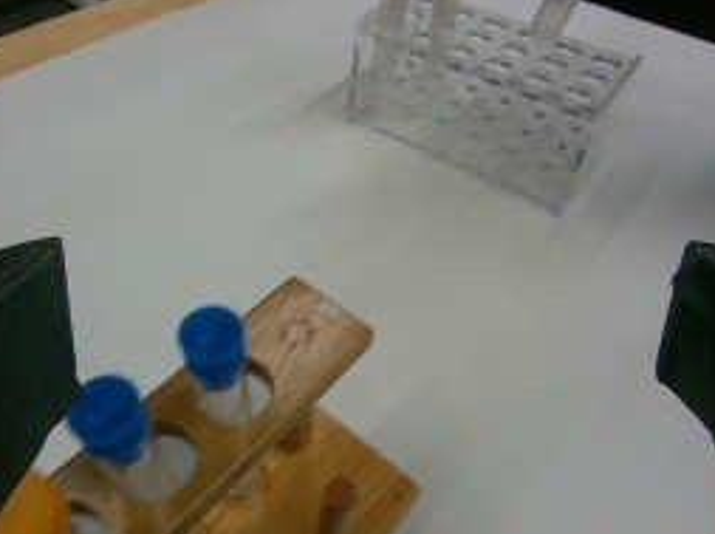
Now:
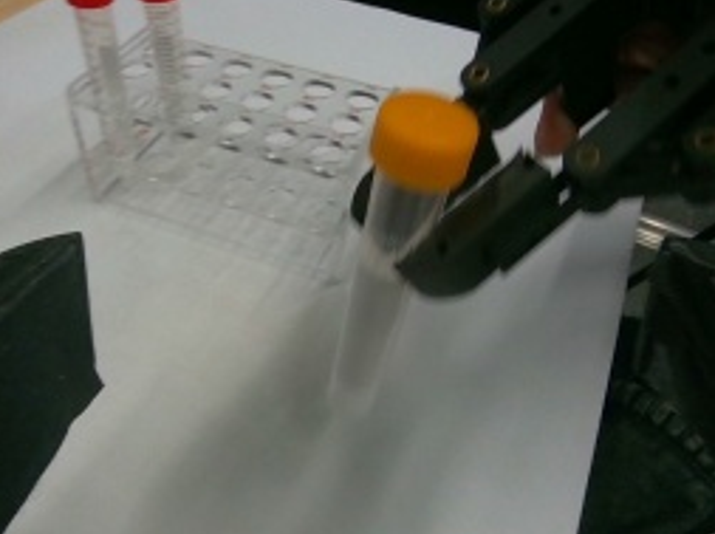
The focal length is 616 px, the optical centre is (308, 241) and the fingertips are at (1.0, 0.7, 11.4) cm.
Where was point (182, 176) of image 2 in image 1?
[434, 106]
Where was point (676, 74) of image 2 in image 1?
out of view
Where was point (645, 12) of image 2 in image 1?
out of view
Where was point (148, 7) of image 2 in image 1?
out of view
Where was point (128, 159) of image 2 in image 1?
[386, 88]
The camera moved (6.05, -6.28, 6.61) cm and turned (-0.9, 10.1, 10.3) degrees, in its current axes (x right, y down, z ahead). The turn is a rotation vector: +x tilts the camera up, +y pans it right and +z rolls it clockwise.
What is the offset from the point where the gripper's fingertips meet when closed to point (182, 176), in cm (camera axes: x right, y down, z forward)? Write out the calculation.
In image 1: (434, 106)
Lens distortion: small
With the camera's turn undone = (434, 106) rotated by (0.9, -10.1, -10.3) degrees = (298, 88)
Parallax in x = 298 − 182 = 116 px
Pixels from centre = 298 − 308 = -10 px
Depth = (focal length × move right − pixels from centre × move ahead) ÷ parallax = (616 × 6.05 − (-10) × 6.61) ÷ 116 = (3726.8 − (-66.1)) ÷ 116 = 3792.9 ÷ 116 = 32.7 cm
Right of the camera = (x − centre x) × depth ÷ focal length = (182 − 308) × 32.7 ÷ 616 = -6.7 cm
Down from the camera = (y − centre y) × depth ÷ focal length = (176 − 241) × 32.7 ÷ 616 = -3.5 cm
From the fingertips = (right, down, depth) − fingertips = (-6.7, -3.5, 32.7) − (1.0, 0.7, 11.4) = (-7.7, -4.2, 21.3) cm
Is that point where the fingertips would close? no
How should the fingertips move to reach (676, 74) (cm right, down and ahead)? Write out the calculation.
In image 1: out of view, so can't triangulate
Depth by eye ≈ 12.8 cm
Right of the camera = (x − centre x) × depth ÷ focal length = (676 − 308) × 12.8 ÷ 616 = 7.6 cm
Down from the camera = (y − centre y) × depth ÷ focal length = (74 − 241) × 12.8 ÷ 616 = -3.5 cm
From the fingertips = (right, down, depth) − fingertips = (7.6, -3.5, 12.8) − (1.0, 0.7, 11.4) = (6.6, -4.2, 1.4) cm
Is that point where the fingertips would close? no
